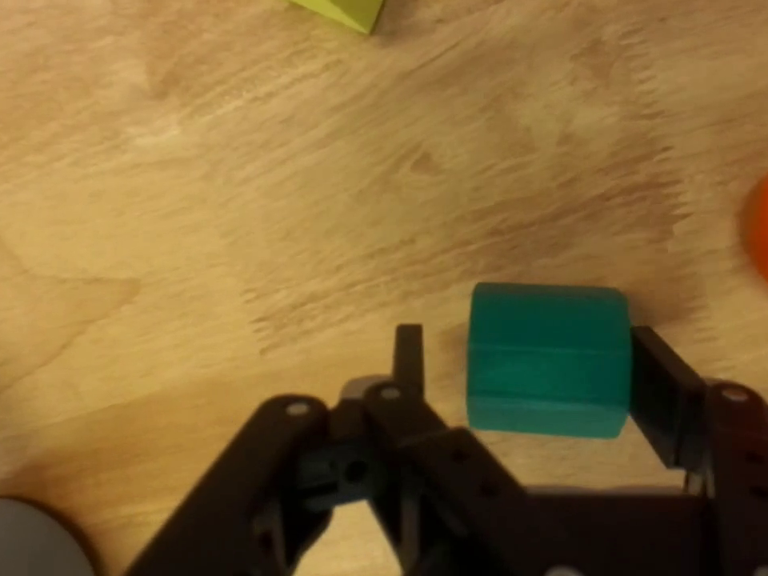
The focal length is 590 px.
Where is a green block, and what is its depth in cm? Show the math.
Pixel: (548, 361)
Edges: (467, 357), (631, 364)
Size in pixels = √((631 - 467)² + (364 - 357)²) = 164 px
True size ≈ 3.8 cm
Distance from the camera = focal length · true size / size in pixels = 590 · 3.8 / 164 = 13.7 cm
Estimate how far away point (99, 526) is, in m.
0.21
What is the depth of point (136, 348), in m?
0.20
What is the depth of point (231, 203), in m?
0.18
